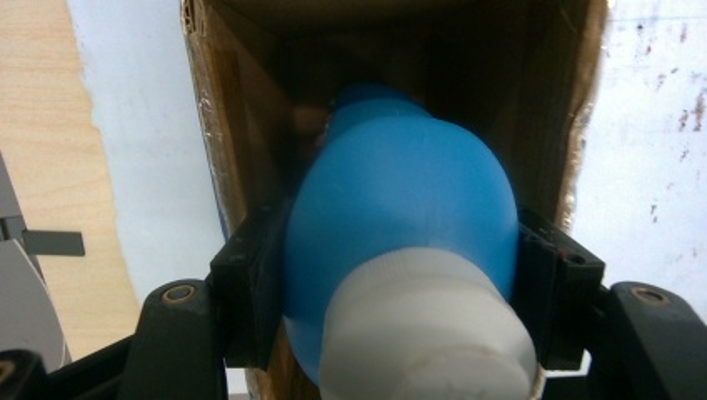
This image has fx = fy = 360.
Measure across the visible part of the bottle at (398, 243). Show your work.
True size: about 5.4 cm
Opposite edges: (285, 243), (516, 243)
Size in pixels = 516 - 285 = 231 px
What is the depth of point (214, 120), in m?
0.098
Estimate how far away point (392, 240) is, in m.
0.074
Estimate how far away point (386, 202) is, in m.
0.075
